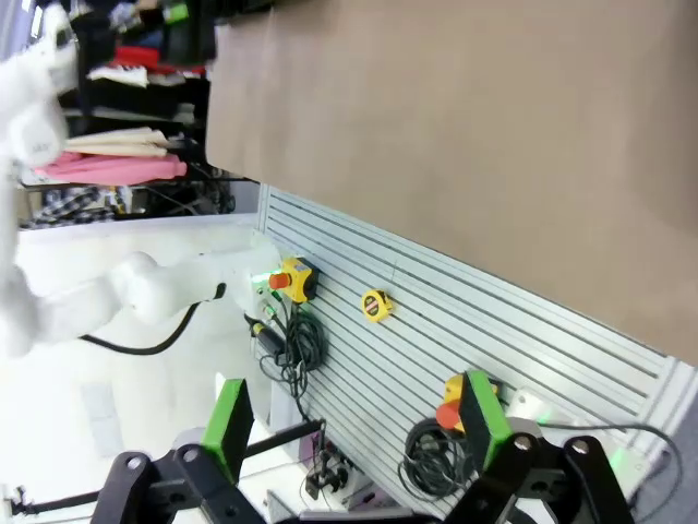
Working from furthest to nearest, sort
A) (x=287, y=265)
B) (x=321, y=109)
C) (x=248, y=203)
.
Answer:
(x=248, y=203) > (x=287, y=265) > (x=321, y=109)

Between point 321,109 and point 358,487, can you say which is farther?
point 358,487

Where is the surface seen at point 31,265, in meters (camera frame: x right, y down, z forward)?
(-1.471, -0.015, 1.419)

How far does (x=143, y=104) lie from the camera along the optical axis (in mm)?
1524

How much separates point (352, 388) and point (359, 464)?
0.661ft

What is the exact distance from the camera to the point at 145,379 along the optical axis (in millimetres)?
1799

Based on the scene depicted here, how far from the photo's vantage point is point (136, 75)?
141.1 centimetres

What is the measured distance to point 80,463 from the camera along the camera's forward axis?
150.9 centimetres

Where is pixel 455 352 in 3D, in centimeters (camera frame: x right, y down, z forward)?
(17.9, 13.8, 63.1)

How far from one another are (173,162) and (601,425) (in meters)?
1.925

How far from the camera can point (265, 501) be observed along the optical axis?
960mm

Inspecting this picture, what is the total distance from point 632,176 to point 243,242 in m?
2.104

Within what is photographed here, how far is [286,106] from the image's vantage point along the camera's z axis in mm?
674

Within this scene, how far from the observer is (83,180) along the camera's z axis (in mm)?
1507

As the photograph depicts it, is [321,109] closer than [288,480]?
Yes

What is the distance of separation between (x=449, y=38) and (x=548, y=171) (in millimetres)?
201

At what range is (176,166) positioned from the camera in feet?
5.793

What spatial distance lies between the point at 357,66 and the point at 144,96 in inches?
56.51

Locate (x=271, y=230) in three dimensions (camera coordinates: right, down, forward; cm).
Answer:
(-20.5, -10.2, 104.3)

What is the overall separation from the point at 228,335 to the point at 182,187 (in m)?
1.950

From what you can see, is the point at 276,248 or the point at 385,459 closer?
the point at 385,459

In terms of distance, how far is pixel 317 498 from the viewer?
0.907 metres

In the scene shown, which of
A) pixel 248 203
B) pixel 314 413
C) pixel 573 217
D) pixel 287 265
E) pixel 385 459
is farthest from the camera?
pixel 248 203
